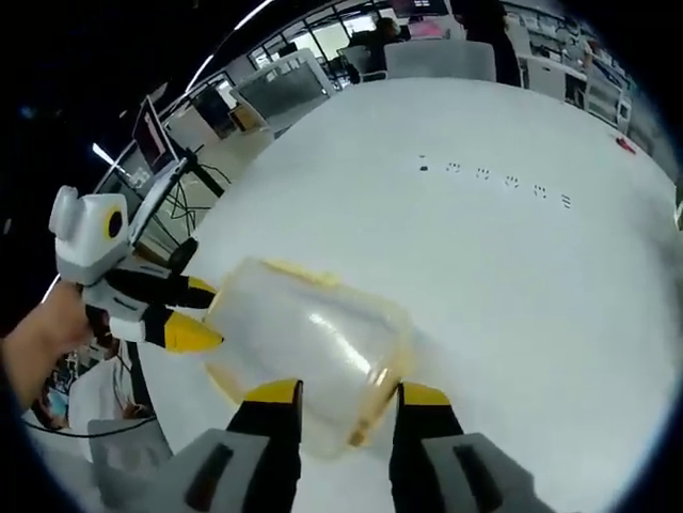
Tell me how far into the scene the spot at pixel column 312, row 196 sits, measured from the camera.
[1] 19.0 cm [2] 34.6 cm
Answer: 2
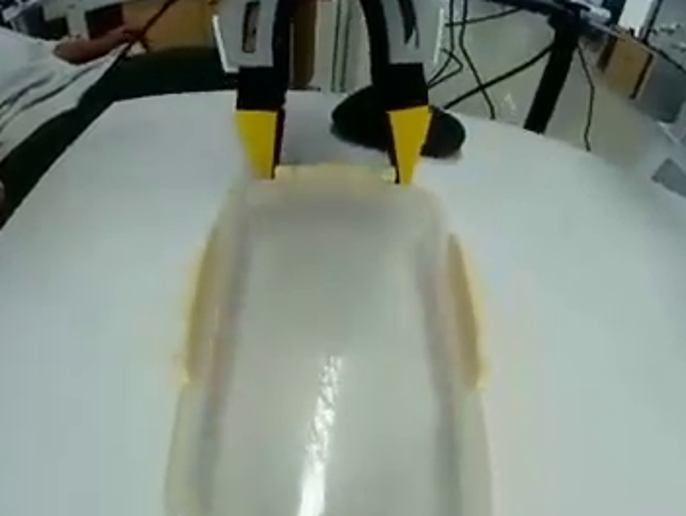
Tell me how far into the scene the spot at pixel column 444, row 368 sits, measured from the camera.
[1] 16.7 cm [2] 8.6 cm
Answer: 1
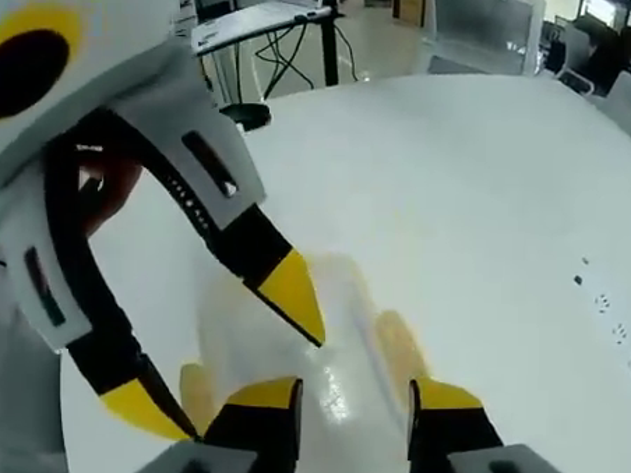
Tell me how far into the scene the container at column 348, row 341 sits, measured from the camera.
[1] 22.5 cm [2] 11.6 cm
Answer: 1
